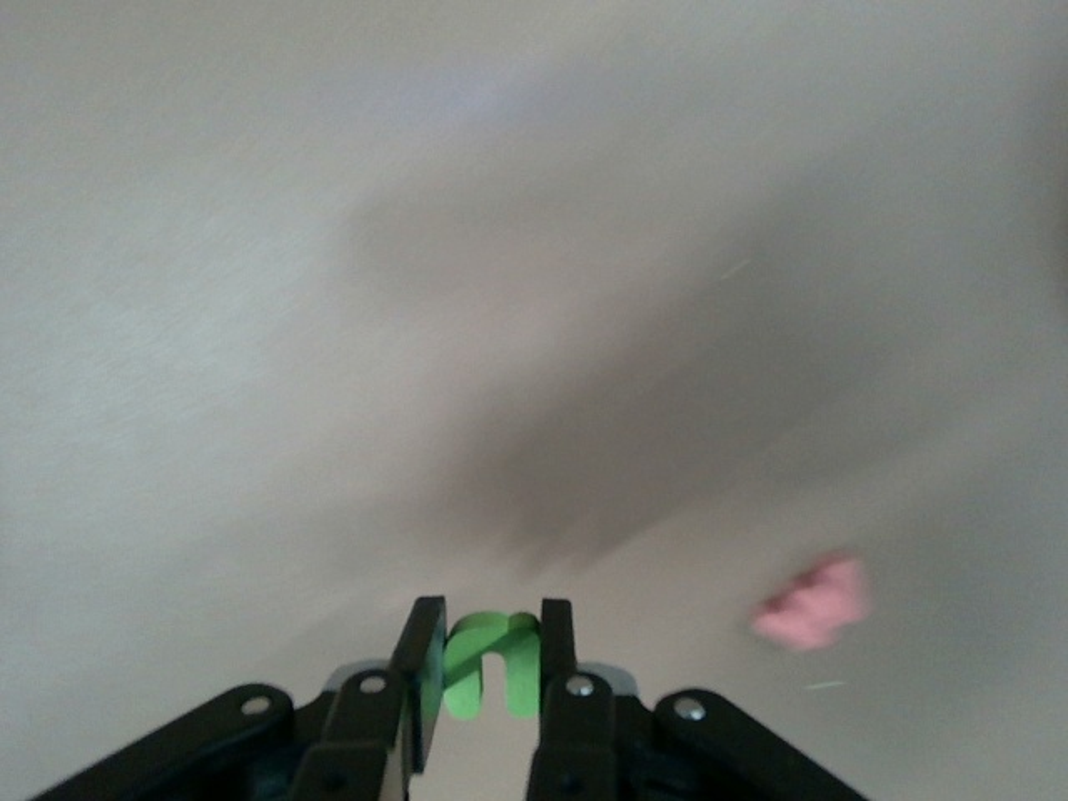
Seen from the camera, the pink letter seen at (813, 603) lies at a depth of 22 cm.
